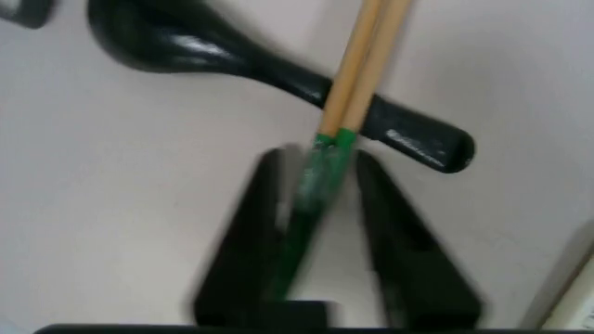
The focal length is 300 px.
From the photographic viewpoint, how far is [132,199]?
15.6 centimetres

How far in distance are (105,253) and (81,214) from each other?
25 mm

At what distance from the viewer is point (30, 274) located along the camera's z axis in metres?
0.167

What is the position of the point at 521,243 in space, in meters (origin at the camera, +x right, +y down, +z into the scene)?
(0.101, 0.035, 0.134)

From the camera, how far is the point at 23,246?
0.166m

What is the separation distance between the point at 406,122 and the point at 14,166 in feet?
0.648

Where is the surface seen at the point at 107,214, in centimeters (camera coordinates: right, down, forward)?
(-10.0, 2.6, 15.9)

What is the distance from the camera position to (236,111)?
5.36 inches

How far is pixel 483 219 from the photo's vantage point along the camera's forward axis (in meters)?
0.134

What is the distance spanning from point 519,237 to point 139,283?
0.627 feet

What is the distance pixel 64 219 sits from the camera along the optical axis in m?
0.161

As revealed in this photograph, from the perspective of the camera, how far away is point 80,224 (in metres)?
0.162

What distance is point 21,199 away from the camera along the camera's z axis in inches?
6.32

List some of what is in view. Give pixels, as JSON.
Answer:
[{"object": "black spoon", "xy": [213, 51]}, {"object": "chopsticks", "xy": [360, 65]}]
